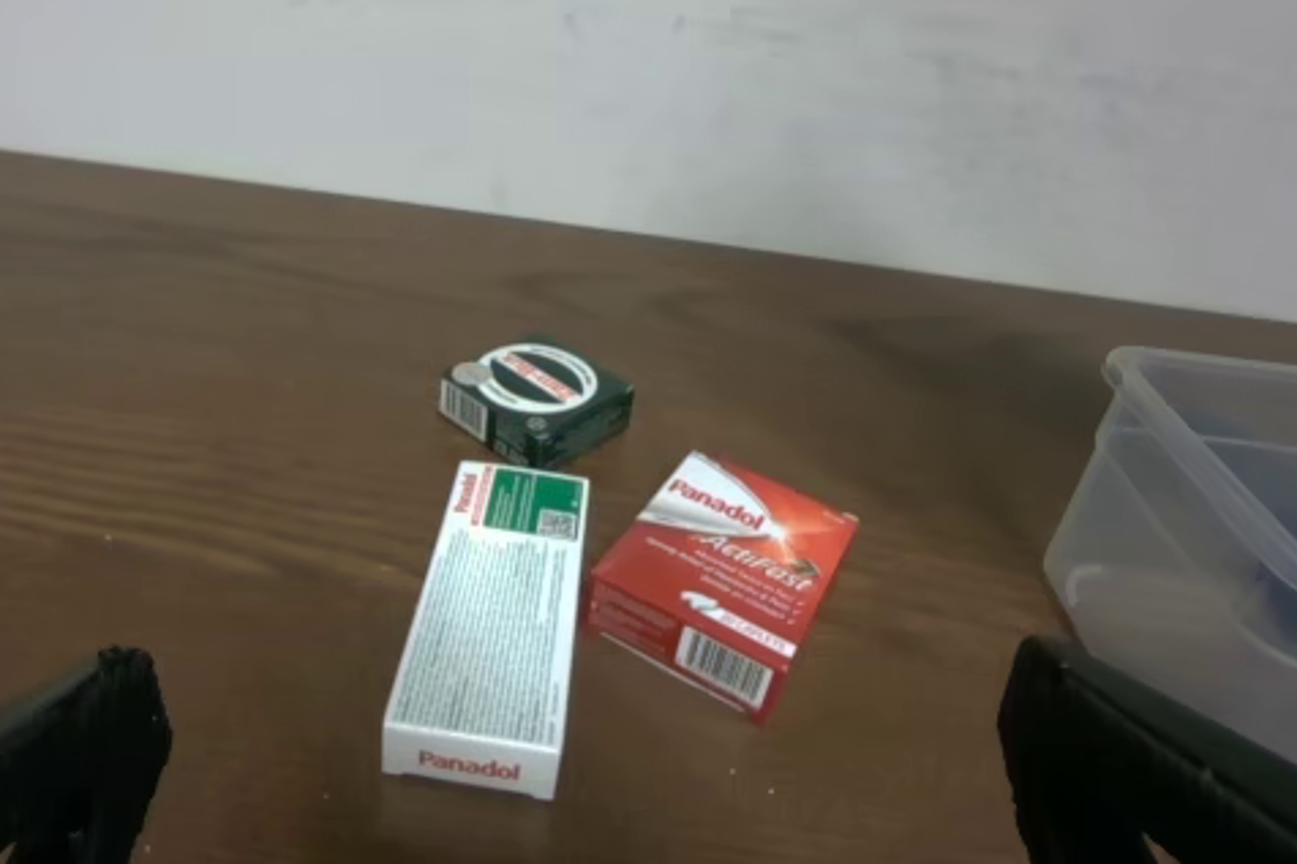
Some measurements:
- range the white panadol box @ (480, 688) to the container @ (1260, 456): 308 mm.
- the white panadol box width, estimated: 50 mm.
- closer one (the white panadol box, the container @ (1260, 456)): The white panadol box.
